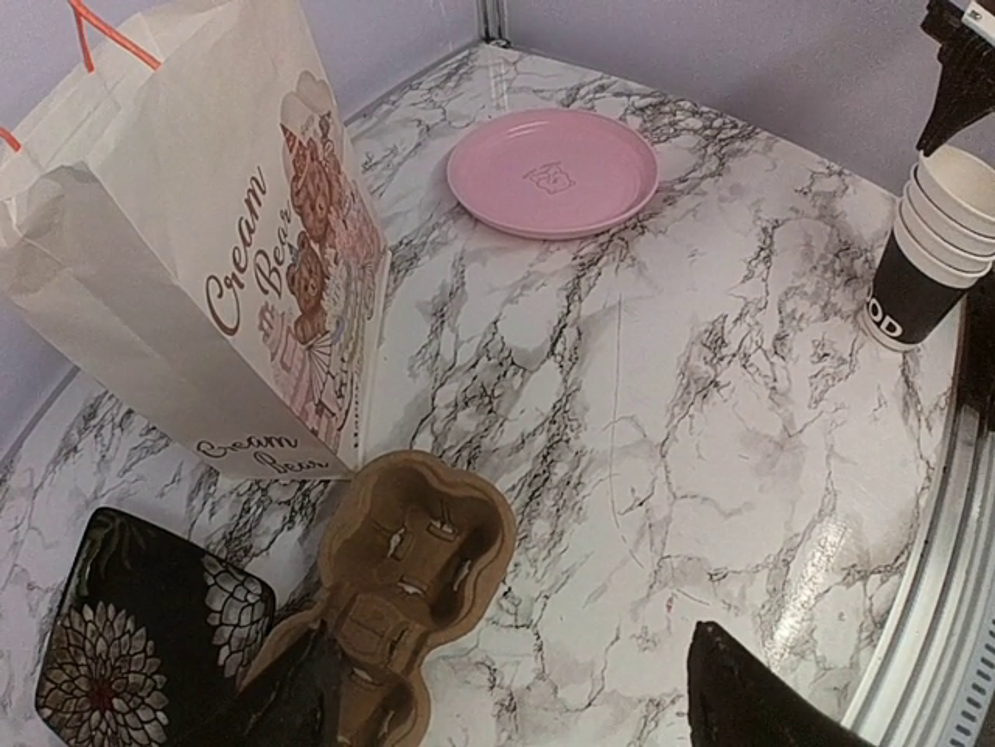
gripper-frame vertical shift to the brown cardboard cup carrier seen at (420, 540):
down by 0.14 metres
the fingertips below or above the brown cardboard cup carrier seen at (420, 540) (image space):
below
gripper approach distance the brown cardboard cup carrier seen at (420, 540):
0.19 metres
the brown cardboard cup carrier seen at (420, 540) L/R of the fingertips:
left
